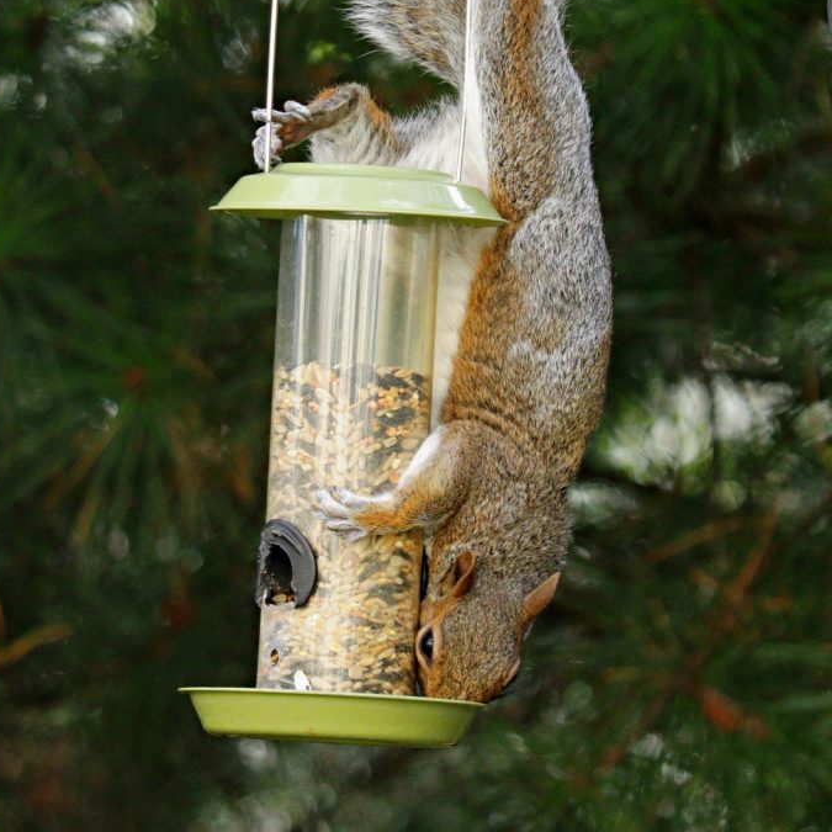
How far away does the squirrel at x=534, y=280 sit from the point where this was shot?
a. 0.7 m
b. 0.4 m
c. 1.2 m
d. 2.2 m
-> c
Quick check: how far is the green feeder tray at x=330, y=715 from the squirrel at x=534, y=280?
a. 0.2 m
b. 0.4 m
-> a
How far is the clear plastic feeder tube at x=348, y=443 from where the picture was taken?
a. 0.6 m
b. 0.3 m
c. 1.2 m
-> c
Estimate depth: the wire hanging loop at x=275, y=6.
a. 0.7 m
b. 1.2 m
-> b
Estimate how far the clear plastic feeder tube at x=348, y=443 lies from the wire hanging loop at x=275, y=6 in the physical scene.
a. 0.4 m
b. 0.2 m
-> b
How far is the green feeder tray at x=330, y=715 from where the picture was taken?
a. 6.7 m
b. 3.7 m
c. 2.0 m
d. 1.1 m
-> d
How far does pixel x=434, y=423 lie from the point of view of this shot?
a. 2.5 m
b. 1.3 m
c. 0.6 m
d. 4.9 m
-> b
